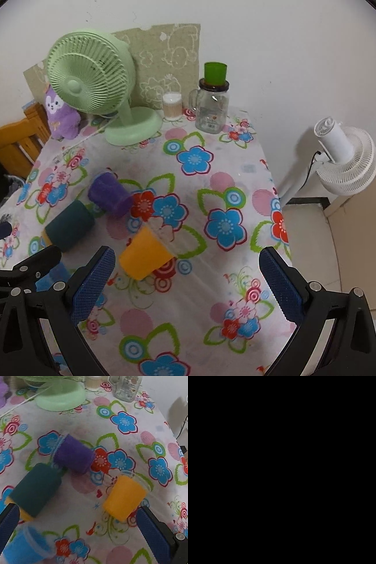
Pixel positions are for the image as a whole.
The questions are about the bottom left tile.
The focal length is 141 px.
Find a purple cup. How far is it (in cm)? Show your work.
Position in the image: (74, 453)
Edges: (58, 446), (90, 466)
Span in the image = √((90 - 58)² + (466 - 446)²) = 38 px
Real span ≈ 7.4 cm
Distance from the camera = focal length × real span / span in the image = 141 × 7.4 / 38 = 27.5 cm
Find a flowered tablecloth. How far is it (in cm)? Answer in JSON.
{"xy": [123, 424], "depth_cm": 38.5}
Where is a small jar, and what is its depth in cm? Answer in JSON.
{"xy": [94, 379], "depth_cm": 41.0}
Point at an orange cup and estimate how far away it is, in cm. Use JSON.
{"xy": [124, 499], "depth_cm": 23.3}
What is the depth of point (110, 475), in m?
0.31
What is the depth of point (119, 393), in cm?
41.6
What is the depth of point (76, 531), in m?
0.26
